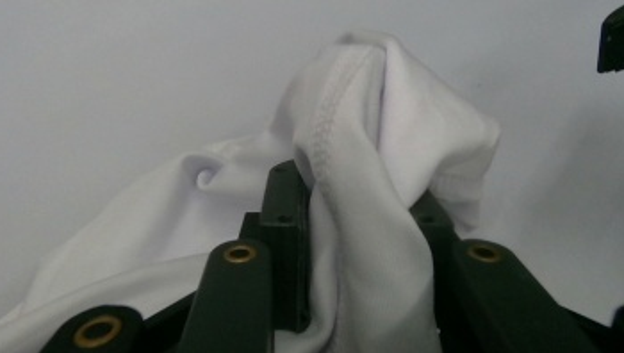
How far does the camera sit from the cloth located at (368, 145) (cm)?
8.8 centimeters

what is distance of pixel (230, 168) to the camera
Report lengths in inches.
6.4 inches

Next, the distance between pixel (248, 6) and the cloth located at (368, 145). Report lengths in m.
0.203 meters

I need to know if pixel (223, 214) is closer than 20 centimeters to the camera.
Yes

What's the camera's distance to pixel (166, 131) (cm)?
18.6 centimeters

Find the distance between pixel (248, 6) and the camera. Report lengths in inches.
10.0 inches

